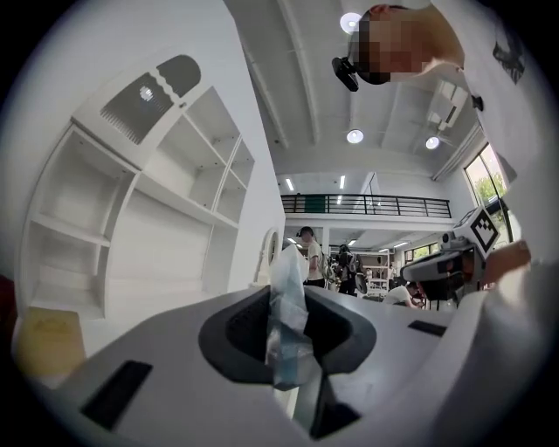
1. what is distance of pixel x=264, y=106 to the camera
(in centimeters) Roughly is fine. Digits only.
378
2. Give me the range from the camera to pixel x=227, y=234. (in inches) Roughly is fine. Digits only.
36
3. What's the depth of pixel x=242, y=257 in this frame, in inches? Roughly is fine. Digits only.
54
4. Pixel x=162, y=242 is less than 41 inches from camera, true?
yes
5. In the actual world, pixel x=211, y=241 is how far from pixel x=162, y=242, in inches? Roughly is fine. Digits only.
14
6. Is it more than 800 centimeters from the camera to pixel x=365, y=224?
no
